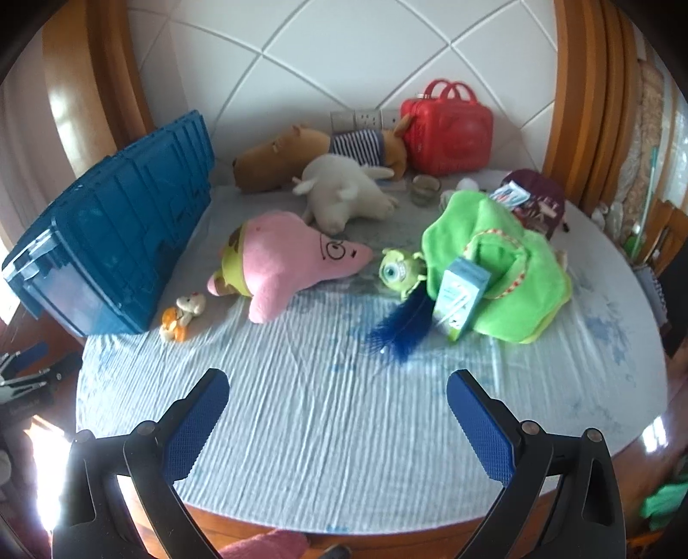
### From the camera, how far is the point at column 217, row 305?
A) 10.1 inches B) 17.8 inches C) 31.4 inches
B

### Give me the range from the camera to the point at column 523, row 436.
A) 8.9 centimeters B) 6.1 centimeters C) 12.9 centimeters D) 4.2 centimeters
B

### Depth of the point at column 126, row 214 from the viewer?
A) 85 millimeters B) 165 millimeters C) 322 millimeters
C

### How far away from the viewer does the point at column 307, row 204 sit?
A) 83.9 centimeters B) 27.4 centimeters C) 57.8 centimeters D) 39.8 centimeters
C

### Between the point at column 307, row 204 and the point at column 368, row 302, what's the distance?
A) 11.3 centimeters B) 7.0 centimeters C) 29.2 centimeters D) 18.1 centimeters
C

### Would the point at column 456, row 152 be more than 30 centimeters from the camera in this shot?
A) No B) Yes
B

